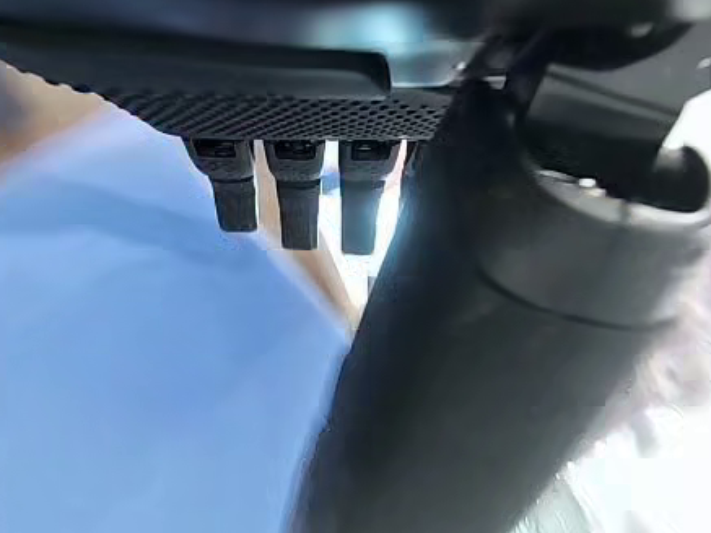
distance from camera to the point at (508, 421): 8 centimeters
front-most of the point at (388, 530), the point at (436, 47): the point at (436, 47)
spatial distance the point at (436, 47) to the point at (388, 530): 8 centimeters
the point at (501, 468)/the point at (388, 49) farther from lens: the point at (501, 468)
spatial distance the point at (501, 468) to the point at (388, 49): 7 centimeters
